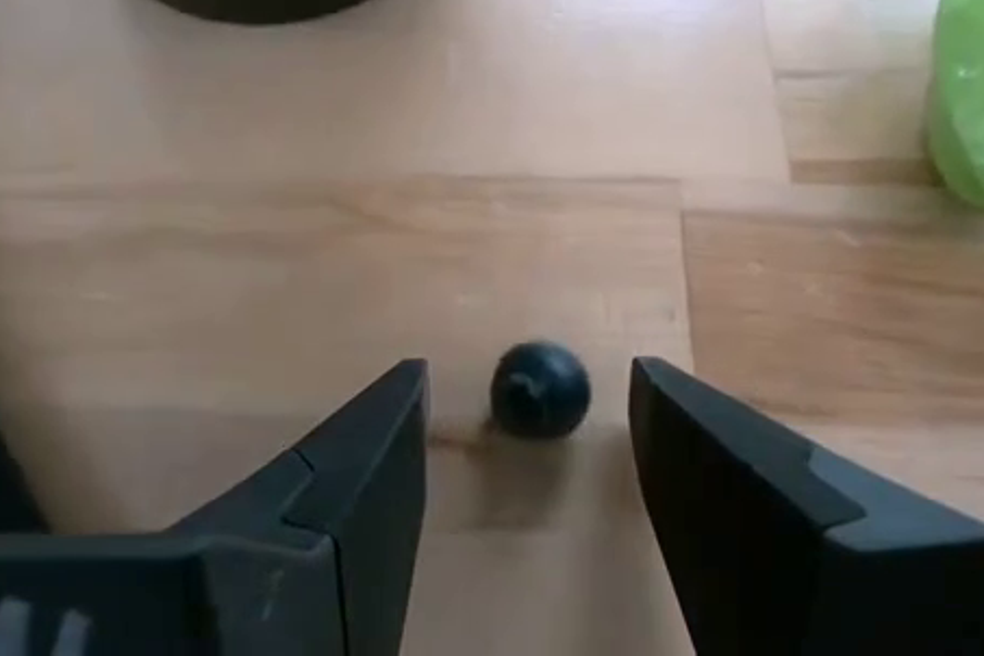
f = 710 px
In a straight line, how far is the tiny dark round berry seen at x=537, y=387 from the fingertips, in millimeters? I estimate 5 mm.
